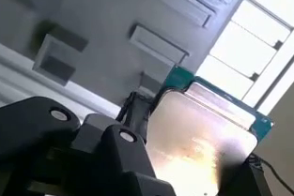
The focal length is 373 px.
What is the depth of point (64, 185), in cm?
10.1
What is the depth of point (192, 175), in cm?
14.9
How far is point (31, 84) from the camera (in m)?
0.390
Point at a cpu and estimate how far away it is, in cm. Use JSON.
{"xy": [199, 138], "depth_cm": 14.0}
